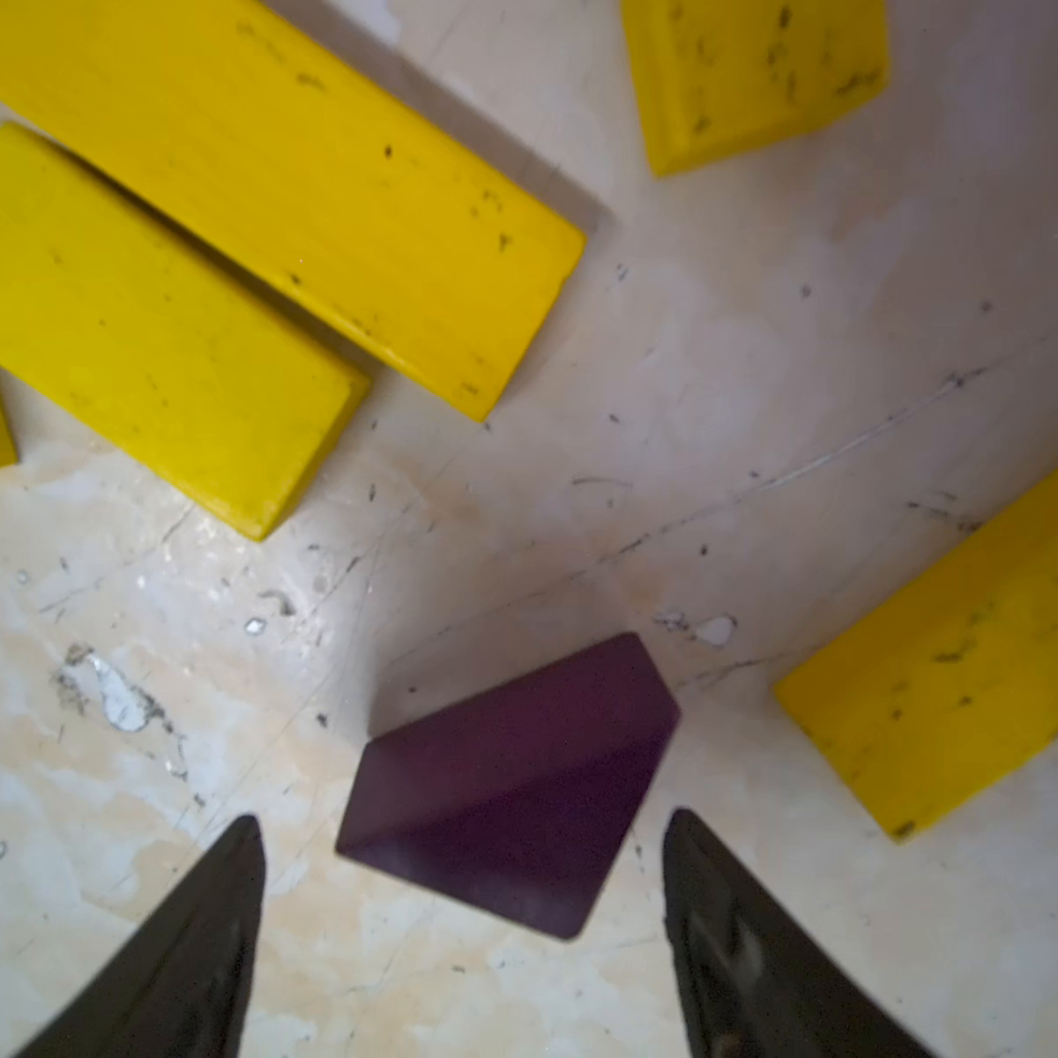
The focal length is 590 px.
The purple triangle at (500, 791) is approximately 42 mm in width.
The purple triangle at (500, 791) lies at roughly 91 mm from the camera.
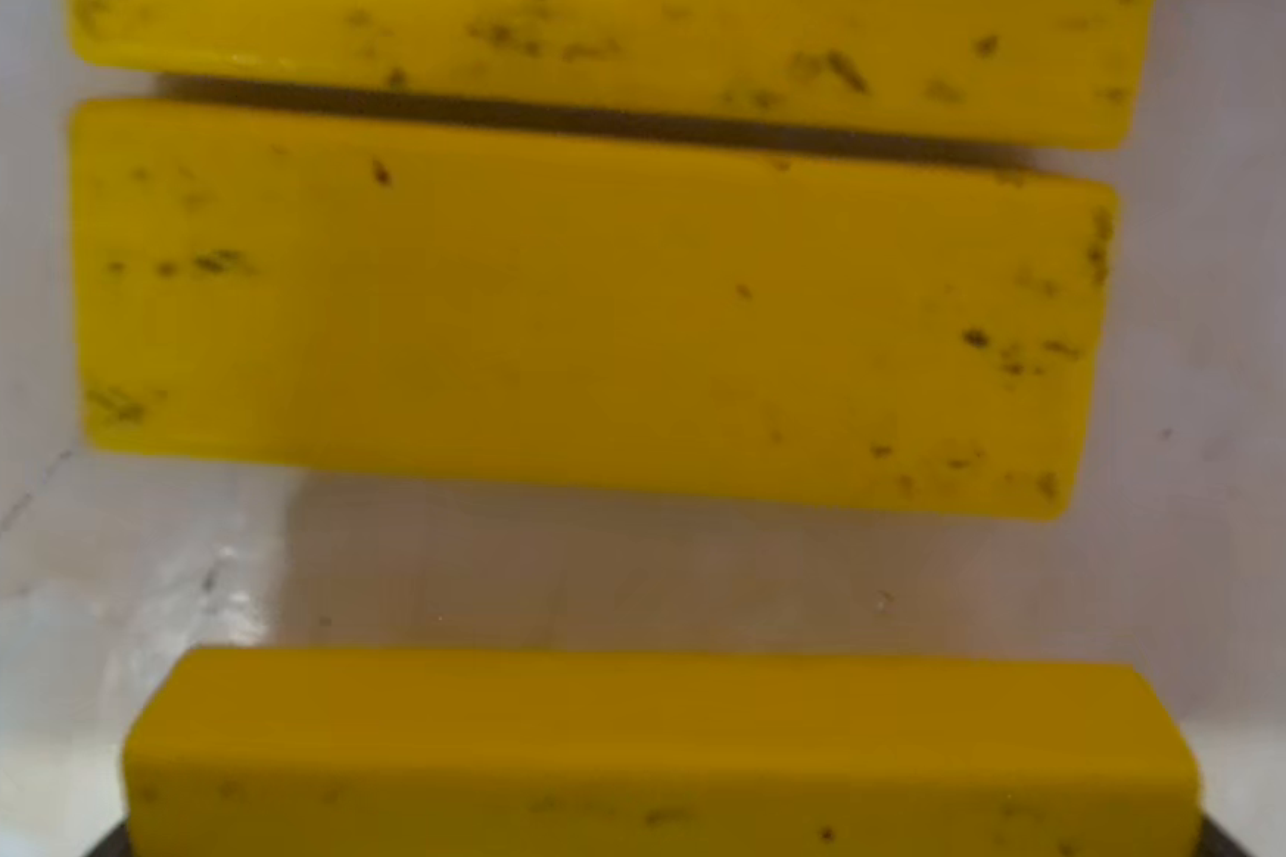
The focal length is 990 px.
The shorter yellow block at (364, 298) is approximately 30 mm in width.
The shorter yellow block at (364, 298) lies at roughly 90 mm from the camera.
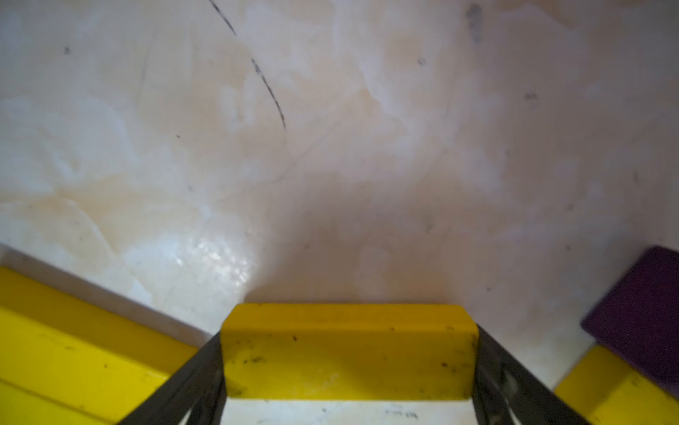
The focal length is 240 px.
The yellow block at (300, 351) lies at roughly 83 mm from the camera.
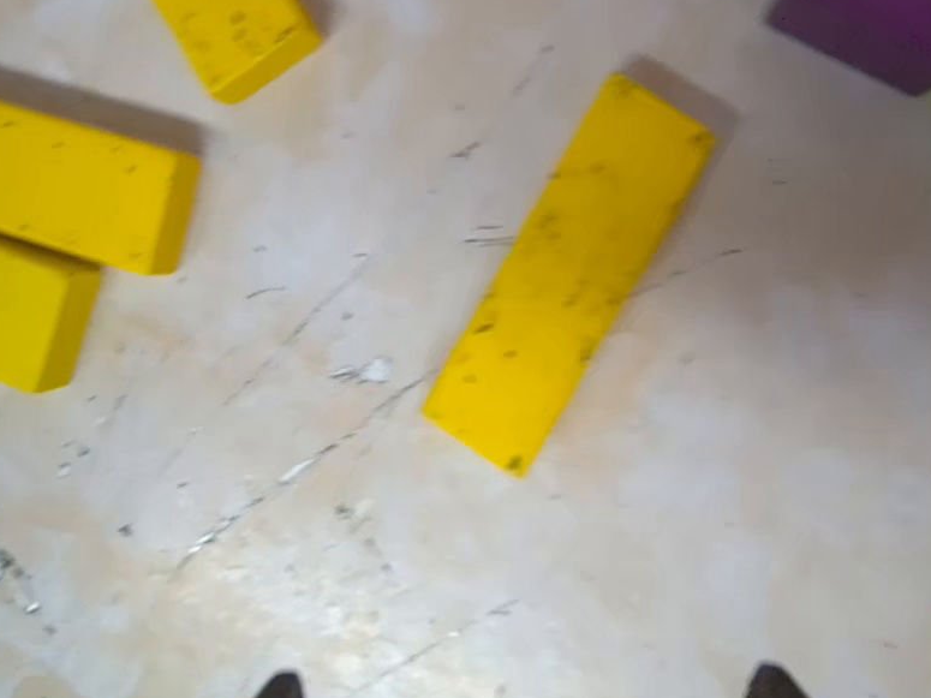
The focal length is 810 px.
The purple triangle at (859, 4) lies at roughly 178 mm from the camera.
